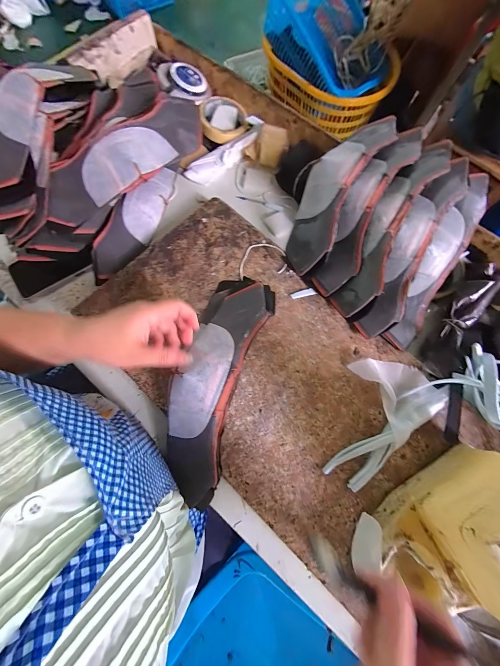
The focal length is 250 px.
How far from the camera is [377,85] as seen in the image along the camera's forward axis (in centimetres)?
102.4

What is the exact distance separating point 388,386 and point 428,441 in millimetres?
89

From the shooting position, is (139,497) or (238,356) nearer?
(139,497)

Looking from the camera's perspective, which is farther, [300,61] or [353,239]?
[300,61]

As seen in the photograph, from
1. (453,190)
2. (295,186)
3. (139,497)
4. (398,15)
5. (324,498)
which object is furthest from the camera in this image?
(398,15)

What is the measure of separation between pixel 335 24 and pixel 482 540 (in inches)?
74.51

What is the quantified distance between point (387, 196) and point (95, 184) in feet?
1.368

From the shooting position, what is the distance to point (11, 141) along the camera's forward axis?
334 mm

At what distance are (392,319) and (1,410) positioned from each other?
0.436 meters

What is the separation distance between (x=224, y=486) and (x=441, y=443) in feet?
0.973

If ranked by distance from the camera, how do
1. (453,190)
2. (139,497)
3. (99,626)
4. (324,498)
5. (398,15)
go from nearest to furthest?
(99,626) → (139,497) → (324,498) → (453,190) → (398,15)

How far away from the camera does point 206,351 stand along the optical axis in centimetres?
32.1

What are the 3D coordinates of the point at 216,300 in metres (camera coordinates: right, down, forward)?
(-0.050, -0.049, 0.378)

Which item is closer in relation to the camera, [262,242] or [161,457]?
[161,457]

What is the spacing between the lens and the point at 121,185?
36.4 centimetres

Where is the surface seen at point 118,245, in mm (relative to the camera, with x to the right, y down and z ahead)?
(-217, -144, 418)

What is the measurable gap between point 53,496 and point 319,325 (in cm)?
33.8

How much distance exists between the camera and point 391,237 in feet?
1.136

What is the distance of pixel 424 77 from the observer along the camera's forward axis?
114.7 cm

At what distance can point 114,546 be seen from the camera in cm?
17.2

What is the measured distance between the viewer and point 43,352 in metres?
0.257

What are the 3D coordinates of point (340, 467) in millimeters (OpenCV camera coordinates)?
(116, 172, 325)

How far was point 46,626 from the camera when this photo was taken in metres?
0.128
